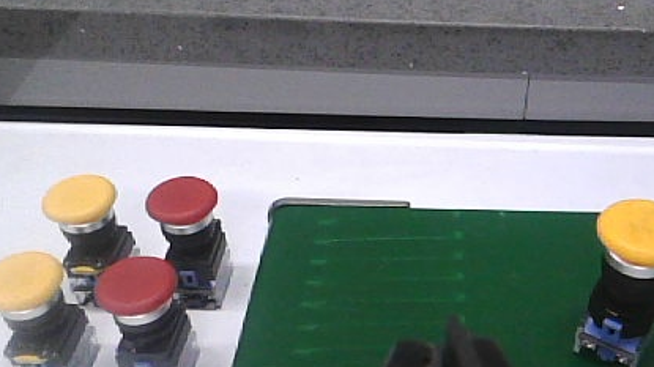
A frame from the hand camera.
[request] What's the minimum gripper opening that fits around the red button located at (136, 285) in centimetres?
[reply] 3.7 cm
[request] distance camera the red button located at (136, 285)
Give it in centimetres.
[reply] 38.3 cm
